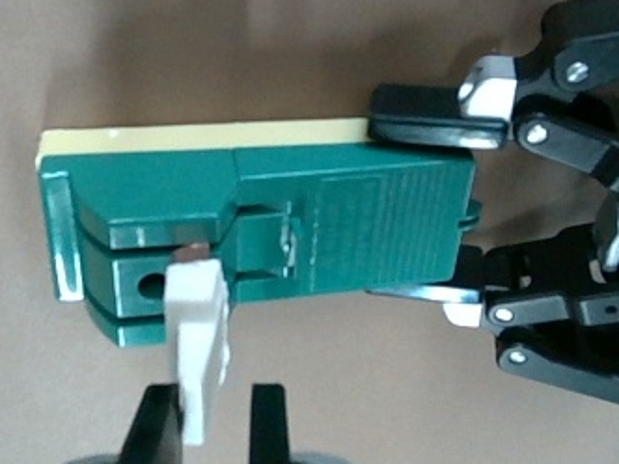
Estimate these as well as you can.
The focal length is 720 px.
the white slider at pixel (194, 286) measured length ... 4 centimetres
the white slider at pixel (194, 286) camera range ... 16 centimetres
